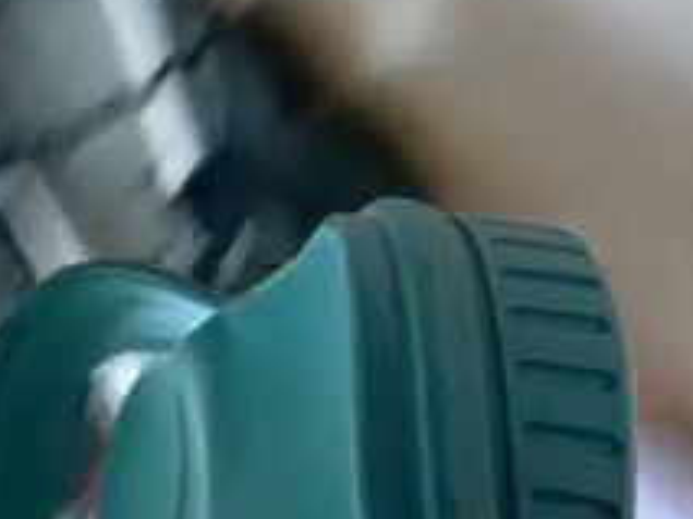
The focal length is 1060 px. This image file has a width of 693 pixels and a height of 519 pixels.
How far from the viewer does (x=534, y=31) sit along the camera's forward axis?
0.375 metres

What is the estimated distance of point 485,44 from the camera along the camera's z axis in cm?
40.8

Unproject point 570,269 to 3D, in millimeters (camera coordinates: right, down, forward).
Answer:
(20, 1, 96)

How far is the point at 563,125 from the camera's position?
1.265ft

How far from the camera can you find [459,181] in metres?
0.482

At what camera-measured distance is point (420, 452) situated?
85 mm

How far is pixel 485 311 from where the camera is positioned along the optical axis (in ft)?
0.305

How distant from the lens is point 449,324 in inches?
3.57

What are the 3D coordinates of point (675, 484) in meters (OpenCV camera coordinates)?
(0.128, 0.088, 0.398)

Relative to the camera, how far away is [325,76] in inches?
21.92

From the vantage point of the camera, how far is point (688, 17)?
0.995ft
